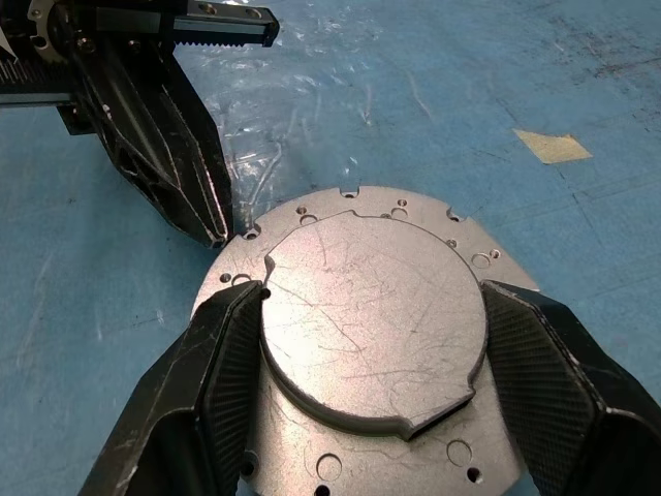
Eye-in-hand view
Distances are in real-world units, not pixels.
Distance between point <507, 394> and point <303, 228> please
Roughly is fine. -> Roughly 6cm.
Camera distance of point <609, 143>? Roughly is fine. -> 19cm from the camera.
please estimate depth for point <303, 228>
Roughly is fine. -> The camera is 11cm from point <303, 228>.
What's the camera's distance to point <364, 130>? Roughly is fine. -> Its depth is about 21cm.
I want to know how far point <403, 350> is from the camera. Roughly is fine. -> Depth: 9cm.
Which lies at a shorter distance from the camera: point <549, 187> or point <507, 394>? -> Point <507, 394> is closer to the camera.
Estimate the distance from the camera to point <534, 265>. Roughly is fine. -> Somewhere near 15cm.
